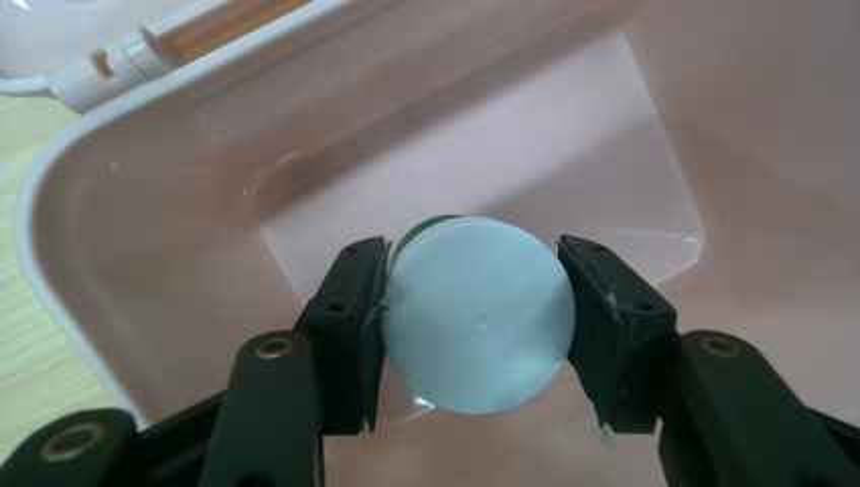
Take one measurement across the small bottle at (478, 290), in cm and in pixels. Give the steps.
Actual size ~ 4.0 cm
Edges: (478, 218), (478, 412)
Apparent size = 412 - 218 = 194 px
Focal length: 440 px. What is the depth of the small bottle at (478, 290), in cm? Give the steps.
Distance = focal length * actual size / apparent size = 440 * 4.0 / 194 = 9.1 cm
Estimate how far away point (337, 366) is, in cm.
7.5
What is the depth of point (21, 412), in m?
0.21
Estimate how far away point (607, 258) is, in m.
0.09
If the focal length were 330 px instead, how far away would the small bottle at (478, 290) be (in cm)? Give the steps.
Distance = focal length * actual size / apparent size = 330 * 4.0 / 194 = 6.8 cm
